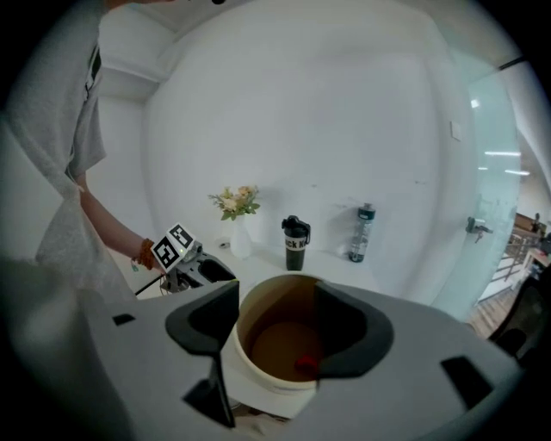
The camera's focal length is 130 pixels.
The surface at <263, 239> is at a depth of 70 centimeters.
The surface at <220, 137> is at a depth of 59 centimeters.
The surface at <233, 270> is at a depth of 51 centimeters.
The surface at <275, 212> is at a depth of 63 centimeters.
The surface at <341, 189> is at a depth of 51 centimeters.
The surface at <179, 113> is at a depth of 61 centimeters.
